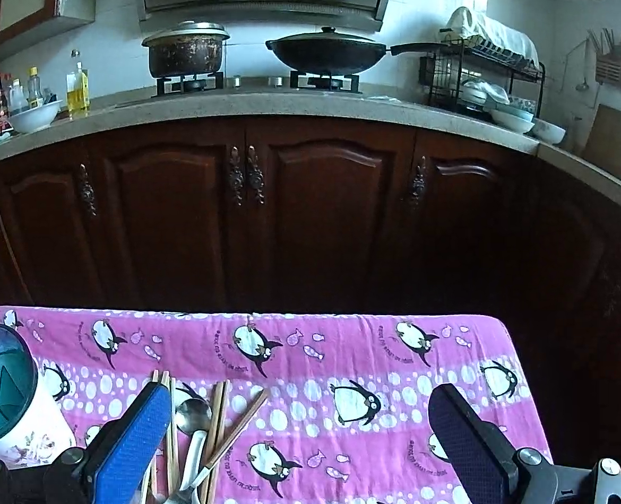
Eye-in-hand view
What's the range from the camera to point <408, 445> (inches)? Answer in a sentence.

The estimated depth of point <408, 445> from the camera is 11.5in.

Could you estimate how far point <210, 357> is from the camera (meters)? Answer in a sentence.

In camera coordinates, point <210, 357> has a depth of 0.350m.

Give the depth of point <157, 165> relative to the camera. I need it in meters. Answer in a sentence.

In this image, the depth of point <157, 165> is roughly 0.702m.

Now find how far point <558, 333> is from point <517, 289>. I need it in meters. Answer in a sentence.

The actual distance between point <517, 289> and point <558, 333> is close to 0.218m.

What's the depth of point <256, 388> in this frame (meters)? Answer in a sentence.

From the lens, point <256, 388> is about 0.341m away.

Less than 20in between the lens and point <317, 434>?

yes

